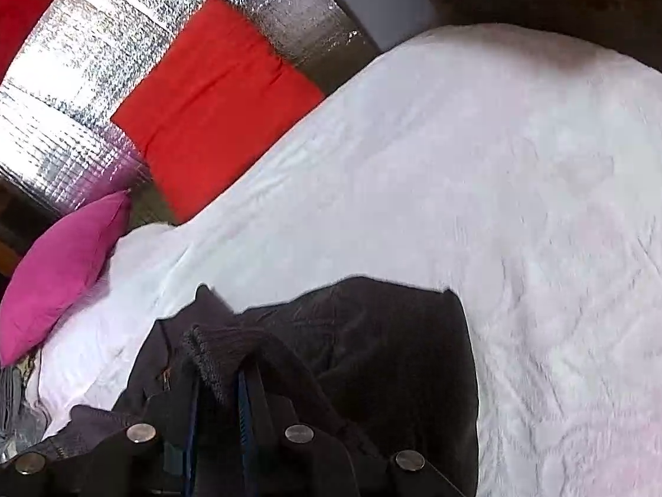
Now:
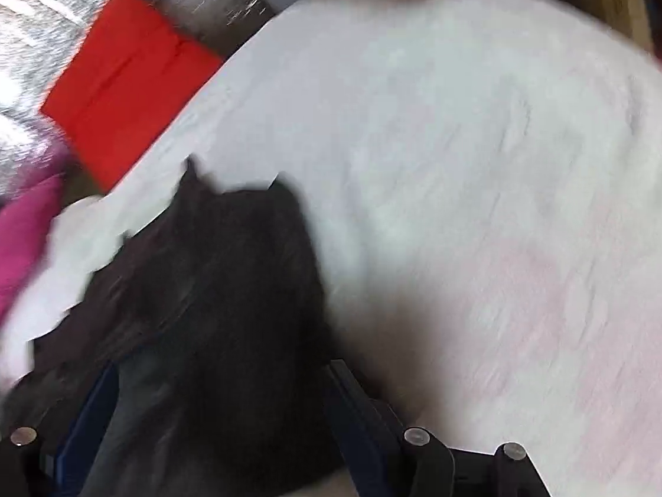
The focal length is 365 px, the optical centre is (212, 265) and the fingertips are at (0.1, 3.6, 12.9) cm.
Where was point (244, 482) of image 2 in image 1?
out of view
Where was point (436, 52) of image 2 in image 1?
[608, 141]
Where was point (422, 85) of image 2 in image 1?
[600, 186]
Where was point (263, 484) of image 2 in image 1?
out of view
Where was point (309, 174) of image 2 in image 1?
[465, 272]
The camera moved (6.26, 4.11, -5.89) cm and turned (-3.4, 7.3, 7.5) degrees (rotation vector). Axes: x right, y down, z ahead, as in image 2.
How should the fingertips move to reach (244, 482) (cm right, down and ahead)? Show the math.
In image 1: out of view, so can't triangulate
Estimated depth: about 15.8 cm
Right of the camera: about 1.6 cm
Down from the camera: about 10.8 cm
From the fingertips = (right, down, depth) - fingertips = (1.6, 10.8, 15.8) - (0.1, 3.6, 12.9) = (1.5, 7.2, 2.9) cm
Is that point where the fingertips would close? no
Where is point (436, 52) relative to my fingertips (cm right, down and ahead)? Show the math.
In image 1: (608, 141)
Lens distortion: too large to triangulate
Estimated depth: about 19.7 cm
Right of the camera: about 16.6 cm
Down from the camera: about -15.7 cm
From the fingertips = (right, down, depth) - fingertips = (16.6, -15.7, 19.7) - (0.1, 3.6, 12.9) = (16.5, -19.3, 6.8) cm
Is that point where the fingertips would close? no
